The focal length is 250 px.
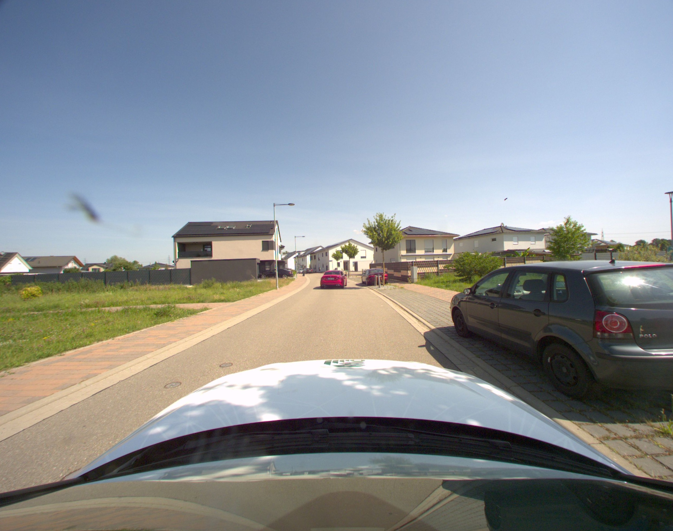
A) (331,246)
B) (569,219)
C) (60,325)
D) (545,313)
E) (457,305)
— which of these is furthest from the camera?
(331,246)

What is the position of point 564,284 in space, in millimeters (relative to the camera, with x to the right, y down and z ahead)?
(2568, 237, 2899)

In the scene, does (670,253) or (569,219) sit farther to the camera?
(569,219)

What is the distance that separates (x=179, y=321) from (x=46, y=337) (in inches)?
100

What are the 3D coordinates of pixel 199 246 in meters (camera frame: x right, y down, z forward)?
(-21.20, -2.54, 37.74)

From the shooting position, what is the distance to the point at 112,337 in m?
5.66

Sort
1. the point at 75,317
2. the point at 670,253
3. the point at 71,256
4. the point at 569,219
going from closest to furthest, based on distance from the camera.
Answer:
1. the point at 75,317
2. the point at 670,253
3. the point at 569,219
4. the point at 71,256

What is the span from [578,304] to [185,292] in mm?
17653

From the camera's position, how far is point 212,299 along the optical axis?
12.0m

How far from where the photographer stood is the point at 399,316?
7.87 meters

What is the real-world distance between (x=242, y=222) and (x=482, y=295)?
40.7m

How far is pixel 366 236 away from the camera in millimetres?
19560

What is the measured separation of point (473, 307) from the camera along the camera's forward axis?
4.61 m

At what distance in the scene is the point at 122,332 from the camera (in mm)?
5961

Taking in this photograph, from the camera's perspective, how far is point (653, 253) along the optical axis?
9.35 meters

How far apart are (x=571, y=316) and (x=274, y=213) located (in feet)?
61.0

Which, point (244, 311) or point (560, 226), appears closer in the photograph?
point (244, 311)

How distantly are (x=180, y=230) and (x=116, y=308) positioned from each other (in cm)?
2967

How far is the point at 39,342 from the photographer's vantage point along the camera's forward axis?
526 centimetres

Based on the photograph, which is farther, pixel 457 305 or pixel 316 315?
pixel 316 315

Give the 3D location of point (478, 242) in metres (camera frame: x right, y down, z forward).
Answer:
(25.16, -3.99, 46.21)

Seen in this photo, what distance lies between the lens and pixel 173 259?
34.6 meters

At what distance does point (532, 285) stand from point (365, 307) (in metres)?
6.54
